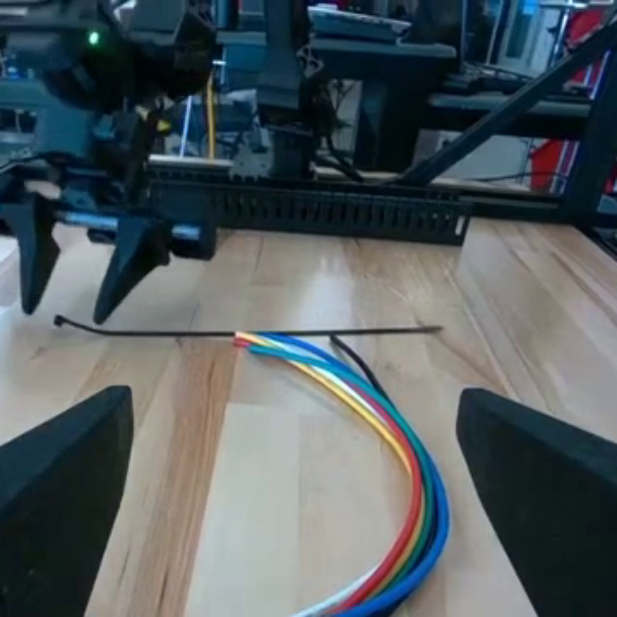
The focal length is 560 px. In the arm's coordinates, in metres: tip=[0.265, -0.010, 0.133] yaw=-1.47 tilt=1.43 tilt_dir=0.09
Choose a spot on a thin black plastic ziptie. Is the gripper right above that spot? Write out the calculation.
Thin black plastic ziptie: at (62, 319)
Where the gripper would land: below the picture
Offset right in the picture ~ -0.150 m
Offset up in the picture ~ 0.297 m
Picture right, in the arm's axes = (cos(yaw), sin(yaw)) = (cos(-1.47), sin(-1.47)) = (0.101, -0.995)
Picture up, in the arm's axes = (-sin(yaw), cos(yaw)) = (0.995, 0.101)
Move = offset right * picture right + offset up * picture up = -0.150 * (0.101, -0.995) + 0.297 * (0.995, 0.101) = (0.280, 0.179) m
New position = tip + move = (0.265, -0.010) + (0.280, 0.179) = (0.545, 0.169) m
Distance to move = sqrt(0.280**2 + 0.179**2) = 0.332 m
Lined up (within 0.02 m)? 0.332 >= 0.02, so no
